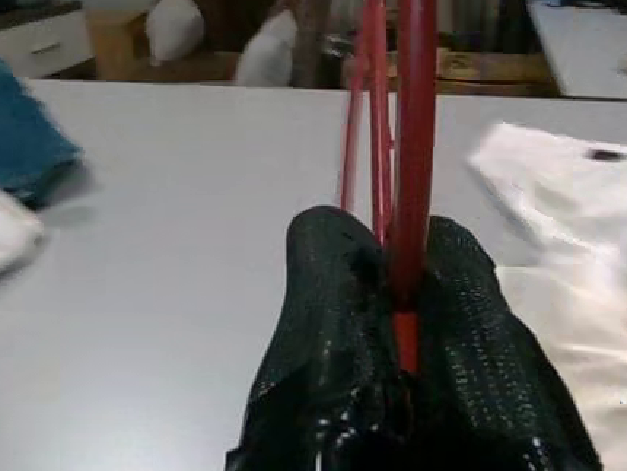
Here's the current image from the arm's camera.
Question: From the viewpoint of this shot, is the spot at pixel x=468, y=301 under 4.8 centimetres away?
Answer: no

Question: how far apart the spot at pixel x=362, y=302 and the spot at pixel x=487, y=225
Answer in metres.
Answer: 0.395 metres

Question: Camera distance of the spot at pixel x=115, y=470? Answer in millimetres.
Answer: 278 millimetres

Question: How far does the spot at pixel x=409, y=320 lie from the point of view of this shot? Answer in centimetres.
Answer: 7.5 centimetres

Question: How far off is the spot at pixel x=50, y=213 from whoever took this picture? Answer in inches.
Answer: 19.7 inches

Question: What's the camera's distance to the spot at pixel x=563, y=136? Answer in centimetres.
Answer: 57.7 centimetres

